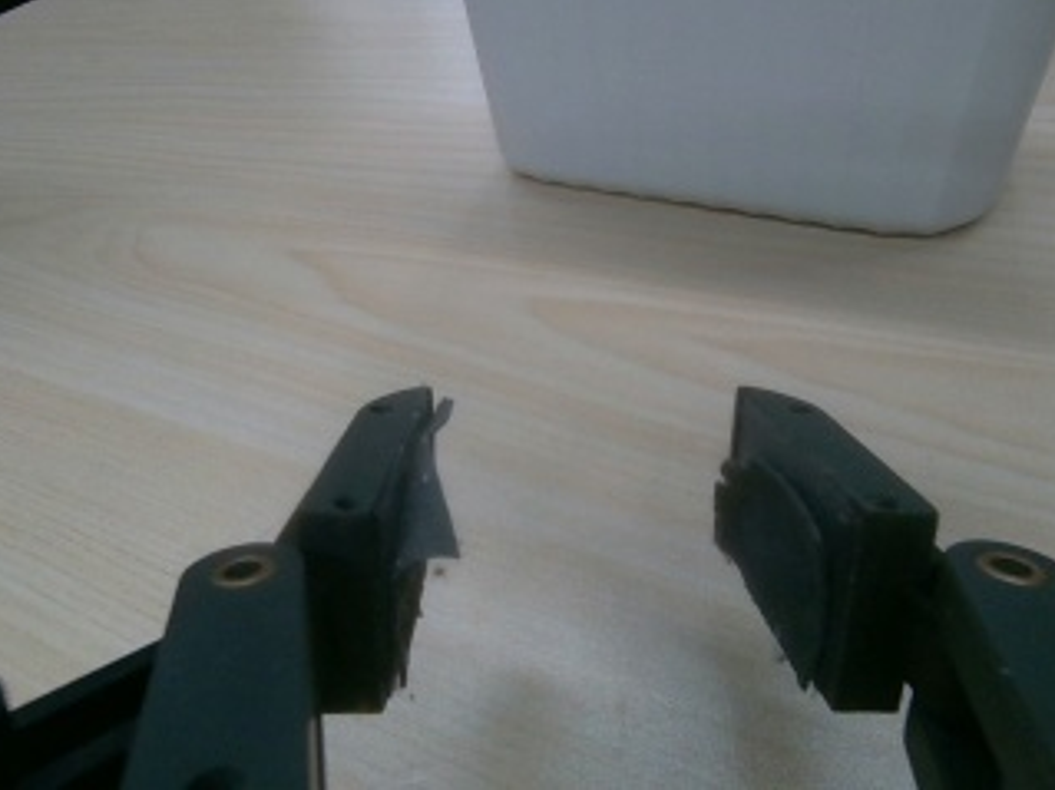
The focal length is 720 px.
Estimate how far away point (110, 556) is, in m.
0.157
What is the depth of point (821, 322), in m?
0.168
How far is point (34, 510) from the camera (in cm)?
17.0
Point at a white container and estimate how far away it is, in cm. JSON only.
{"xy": [828, 110], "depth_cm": 16.6}
